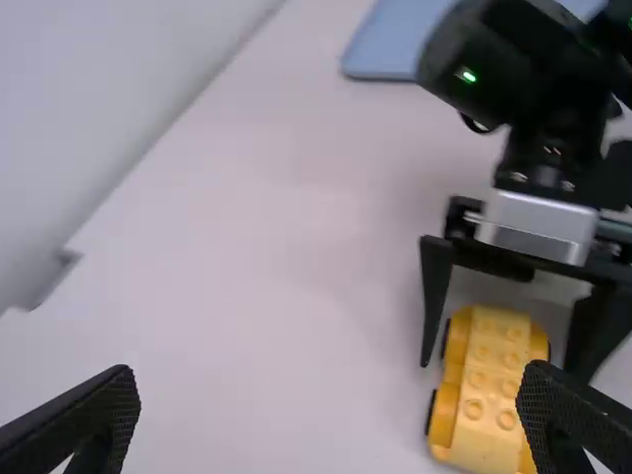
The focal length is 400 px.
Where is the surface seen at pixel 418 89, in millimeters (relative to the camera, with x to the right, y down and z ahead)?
(120, -172, 459)

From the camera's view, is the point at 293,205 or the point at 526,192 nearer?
the point at 526,192

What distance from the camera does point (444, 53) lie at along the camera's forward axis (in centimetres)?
18.8

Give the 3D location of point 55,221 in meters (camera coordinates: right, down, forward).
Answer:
(-0.266, -0.016, 0.410)

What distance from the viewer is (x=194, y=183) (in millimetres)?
424

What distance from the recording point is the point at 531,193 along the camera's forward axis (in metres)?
0.16

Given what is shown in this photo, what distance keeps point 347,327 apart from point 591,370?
149 mm

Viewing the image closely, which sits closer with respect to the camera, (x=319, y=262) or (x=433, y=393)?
(x=433, y=393)

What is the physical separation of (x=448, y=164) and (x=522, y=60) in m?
0.20

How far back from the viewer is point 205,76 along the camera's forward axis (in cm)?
57.2

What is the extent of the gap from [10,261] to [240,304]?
0.779ft

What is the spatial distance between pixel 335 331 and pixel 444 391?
0.09 m

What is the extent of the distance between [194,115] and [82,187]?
0.16 meters

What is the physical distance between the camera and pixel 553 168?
0.19 m

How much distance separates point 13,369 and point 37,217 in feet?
0.49

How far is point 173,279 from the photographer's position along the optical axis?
346 millimetres

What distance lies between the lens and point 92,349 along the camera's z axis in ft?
1.04

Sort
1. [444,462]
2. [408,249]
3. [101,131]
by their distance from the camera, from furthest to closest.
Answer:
[101,131], [408,249], [444,462]

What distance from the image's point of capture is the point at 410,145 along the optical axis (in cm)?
39.9

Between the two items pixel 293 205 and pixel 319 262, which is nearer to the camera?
pixel 319 262

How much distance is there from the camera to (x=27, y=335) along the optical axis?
337mm

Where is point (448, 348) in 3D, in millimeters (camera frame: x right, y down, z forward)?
(80, 67, 237)

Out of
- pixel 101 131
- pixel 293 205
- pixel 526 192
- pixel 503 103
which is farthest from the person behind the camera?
pixel 101 131
